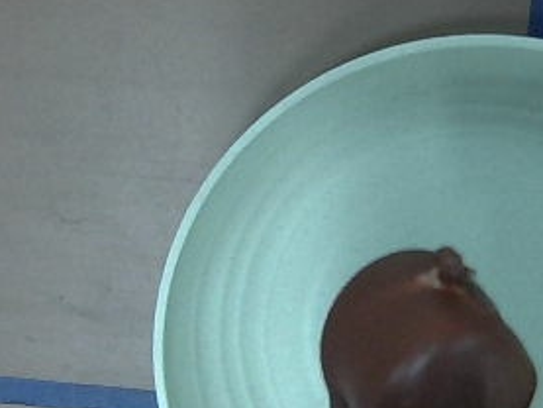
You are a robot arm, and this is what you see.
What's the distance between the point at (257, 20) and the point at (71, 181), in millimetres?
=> Roughly 82 millimetres
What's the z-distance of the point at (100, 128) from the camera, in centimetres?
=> Roughly 30.1 centimetres
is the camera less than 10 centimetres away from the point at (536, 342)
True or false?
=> False
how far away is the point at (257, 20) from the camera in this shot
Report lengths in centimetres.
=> Roughly 28.5 centimetres
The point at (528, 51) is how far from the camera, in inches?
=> Roughly 9.8 inches
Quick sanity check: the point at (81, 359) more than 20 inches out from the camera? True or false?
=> False
